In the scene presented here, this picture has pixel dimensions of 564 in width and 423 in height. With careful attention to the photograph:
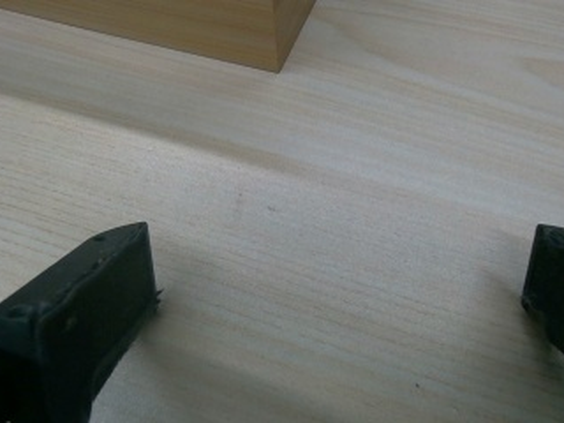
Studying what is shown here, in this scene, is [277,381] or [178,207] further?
[178,207]

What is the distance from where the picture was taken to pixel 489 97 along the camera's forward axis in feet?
0.51

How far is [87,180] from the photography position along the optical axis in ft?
0.48

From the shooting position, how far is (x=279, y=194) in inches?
5.46

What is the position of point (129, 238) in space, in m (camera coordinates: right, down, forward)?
(-0.031, 0.006, 0.080)

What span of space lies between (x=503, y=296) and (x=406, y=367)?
39 millimetres

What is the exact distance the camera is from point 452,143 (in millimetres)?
146

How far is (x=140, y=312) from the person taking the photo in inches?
3.30

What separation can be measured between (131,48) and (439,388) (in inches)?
7.34

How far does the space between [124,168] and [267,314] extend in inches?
3.10

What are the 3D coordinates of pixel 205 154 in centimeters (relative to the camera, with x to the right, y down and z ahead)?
(-2.9, -2.2, 14.9)

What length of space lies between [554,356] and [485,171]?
6.6 cm

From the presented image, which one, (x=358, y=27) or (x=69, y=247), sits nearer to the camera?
(x=69, y=247)

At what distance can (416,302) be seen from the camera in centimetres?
11.7

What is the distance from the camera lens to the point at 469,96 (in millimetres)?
158

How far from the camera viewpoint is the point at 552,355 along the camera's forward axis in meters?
0.11

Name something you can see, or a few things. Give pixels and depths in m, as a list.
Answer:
- tea box [196, 30]: 0.166 m

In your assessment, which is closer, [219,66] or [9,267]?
[9,267]
